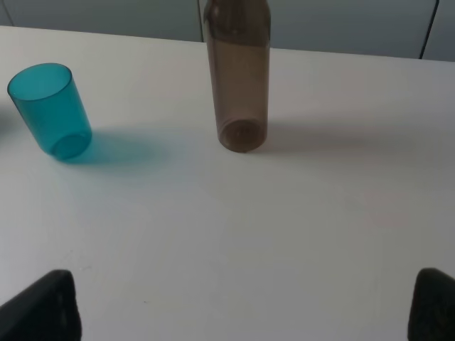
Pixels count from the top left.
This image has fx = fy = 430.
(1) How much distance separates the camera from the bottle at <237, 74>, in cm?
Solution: approximately 42.9 centimetres
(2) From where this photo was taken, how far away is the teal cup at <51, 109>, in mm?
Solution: approximately 462 millimetres
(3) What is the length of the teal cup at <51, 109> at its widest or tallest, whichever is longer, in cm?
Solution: approximately 11.2 centimetres
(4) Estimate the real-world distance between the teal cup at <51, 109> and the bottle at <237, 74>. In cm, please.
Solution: approximately 20.1 centimetres
